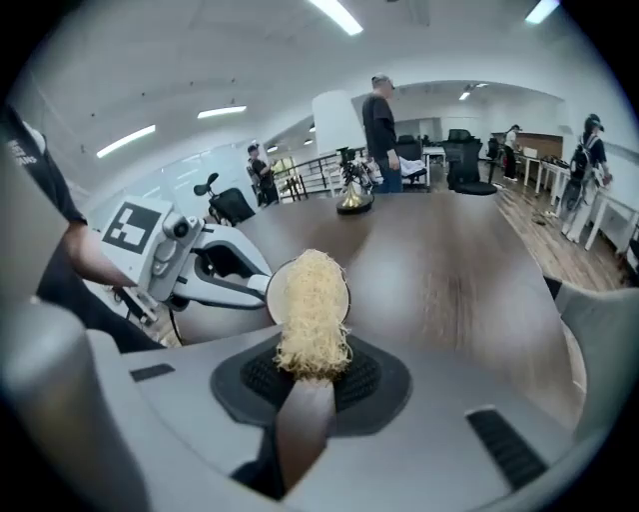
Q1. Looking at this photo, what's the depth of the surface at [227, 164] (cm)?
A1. Its depth is about 393.9 centimeters.

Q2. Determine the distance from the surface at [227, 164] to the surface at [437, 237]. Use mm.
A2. About 5541 millimeters.

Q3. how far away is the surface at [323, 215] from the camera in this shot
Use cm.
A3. 57.1 centimeters or so.

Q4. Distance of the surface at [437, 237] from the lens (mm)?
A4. 281 millimeters or so.

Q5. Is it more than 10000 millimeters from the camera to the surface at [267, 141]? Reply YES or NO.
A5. NO.

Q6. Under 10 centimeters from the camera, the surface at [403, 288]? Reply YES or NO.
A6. NO.

